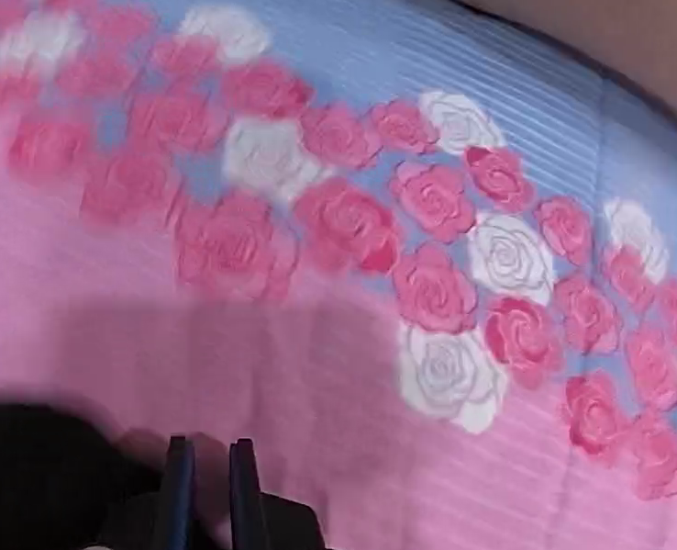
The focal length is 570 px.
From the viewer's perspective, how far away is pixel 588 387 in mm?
136

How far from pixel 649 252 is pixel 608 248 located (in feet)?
0.072

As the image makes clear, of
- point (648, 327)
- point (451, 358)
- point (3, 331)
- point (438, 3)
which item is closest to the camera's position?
point (3, 331)

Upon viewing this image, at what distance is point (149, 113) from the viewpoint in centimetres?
13.6

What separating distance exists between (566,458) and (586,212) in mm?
83

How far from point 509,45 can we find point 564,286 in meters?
0.118

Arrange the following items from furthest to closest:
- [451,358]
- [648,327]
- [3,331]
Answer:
[648,327] → [451,358] → [3,331]

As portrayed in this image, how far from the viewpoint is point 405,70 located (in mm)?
181

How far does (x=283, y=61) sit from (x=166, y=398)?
0.349 feet

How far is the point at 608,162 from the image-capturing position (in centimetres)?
19.3

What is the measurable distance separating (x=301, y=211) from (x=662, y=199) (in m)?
0.152

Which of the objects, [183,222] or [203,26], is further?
[203,26]

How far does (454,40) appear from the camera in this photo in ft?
0.670

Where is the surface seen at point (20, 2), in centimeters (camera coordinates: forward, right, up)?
(14.8, -9.8, 9.3)

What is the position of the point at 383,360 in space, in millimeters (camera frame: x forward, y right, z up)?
(123, 10, -18)

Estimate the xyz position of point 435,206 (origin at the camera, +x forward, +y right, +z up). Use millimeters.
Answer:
(150, 26, 18)

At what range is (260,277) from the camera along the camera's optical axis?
12.4 cm

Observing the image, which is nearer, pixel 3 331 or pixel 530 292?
pixel 3 331

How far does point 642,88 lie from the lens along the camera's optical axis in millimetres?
238

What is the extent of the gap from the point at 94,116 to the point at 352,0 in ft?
0.385

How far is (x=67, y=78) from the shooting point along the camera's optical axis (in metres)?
0.134

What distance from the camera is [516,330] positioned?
5.40 inches

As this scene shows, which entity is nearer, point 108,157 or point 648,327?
point 108,157
